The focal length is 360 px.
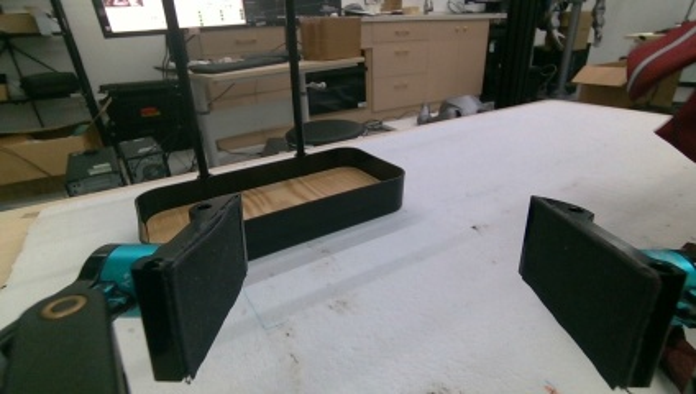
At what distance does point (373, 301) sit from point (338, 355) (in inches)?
1.62

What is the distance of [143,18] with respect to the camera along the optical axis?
1374 mm

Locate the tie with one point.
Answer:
(665, 56)

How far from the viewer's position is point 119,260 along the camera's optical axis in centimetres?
7.4

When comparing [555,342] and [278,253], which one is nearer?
[555,342]

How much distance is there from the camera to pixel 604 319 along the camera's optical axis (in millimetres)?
63

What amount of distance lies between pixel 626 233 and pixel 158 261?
30.2cm

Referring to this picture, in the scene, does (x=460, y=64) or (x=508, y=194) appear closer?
(x=508, y=194)

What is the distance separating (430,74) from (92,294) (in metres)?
3.408

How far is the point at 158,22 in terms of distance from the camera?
141.4cm

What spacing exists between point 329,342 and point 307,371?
0.019 metres

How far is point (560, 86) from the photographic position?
327.6cm

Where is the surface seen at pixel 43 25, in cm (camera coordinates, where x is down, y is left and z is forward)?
(-104.2, 184.9, 214.9)

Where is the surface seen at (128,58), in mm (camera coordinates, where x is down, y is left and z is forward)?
(-990, 1563, 2518)

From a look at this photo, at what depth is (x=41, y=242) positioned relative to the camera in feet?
0.908

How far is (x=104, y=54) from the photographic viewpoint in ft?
8.067

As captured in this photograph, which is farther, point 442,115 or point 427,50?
point 427,50

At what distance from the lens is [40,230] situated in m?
0.293
